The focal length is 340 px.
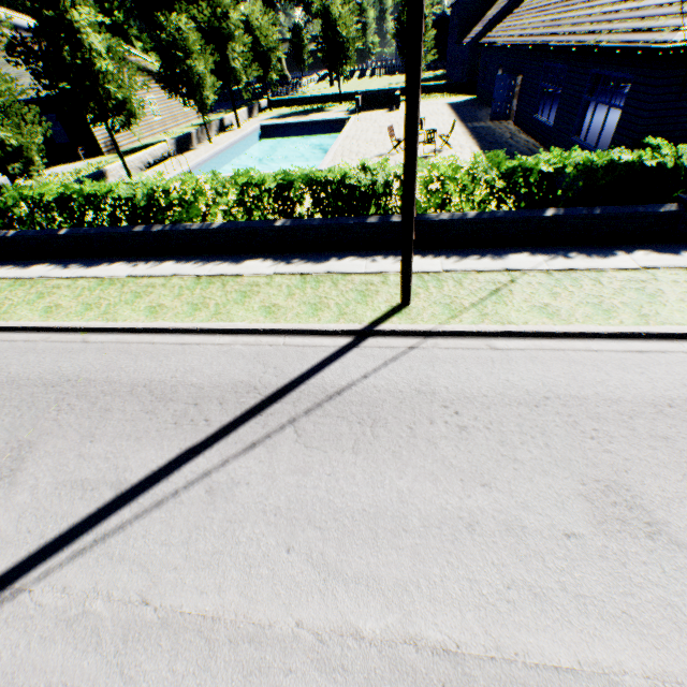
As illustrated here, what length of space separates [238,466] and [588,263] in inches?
317

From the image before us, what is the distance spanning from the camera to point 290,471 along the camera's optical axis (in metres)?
4.46

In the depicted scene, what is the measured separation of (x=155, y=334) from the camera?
7.09 m

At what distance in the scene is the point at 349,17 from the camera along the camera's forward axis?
96.7 ft

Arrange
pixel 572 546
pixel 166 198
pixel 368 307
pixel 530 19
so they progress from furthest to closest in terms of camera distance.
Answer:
pixel 530 19 > pixel 166 198 > pixel 368 307 > pixel 572 546

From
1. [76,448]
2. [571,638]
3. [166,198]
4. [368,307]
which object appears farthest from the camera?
[166,198]

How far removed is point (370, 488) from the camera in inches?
165

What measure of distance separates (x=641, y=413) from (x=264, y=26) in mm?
39123

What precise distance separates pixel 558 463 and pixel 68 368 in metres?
8.22

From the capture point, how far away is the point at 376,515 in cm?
395

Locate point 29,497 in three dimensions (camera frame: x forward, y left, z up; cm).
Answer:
(451, 412, -202)

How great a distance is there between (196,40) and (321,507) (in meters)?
26.1

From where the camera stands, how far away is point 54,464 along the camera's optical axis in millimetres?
4875

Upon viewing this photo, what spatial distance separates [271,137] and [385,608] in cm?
3209

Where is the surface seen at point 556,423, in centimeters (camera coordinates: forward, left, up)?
(466, -289, -109)

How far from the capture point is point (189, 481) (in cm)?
448

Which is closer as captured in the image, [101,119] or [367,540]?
[367,540]

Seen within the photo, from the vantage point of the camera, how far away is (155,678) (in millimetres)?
3061

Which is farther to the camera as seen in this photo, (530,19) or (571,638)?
(530,19)

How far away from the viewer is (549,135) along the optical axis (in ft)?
48.0

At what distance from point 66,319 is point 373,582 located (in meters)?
8.21

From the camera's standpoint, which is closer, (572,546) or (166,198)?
(572,546)

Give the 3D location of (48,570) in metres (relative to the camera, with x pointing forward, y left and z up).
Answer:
(3.81, 3.27, -2.52)
